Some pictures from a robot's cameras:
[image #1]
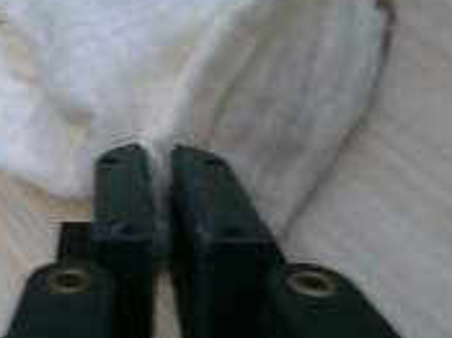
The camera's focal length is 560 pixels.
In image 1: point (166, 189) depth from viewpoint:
9.5 cm
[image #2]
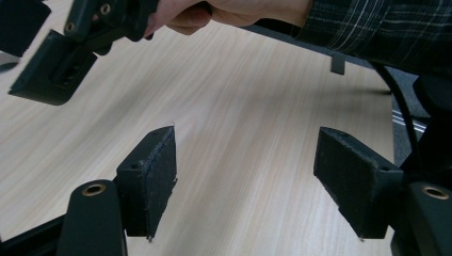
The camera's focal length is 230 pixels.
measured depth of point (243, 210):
22.2 cm
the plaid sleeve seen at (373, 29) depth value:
20.4 cm
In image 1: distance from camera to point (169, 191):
9.4 cm
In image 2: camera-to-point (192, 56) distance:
35.4 cm
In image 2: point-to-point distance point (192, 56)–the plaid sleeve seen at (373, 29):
23.7 cm
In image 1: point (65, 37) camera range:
10.3 cm
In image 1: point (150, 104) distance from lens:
10.1 cm
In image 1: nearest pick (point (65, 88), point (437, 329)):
Point (65, 88)
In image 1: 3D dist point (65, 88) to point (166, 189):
2.6 cm
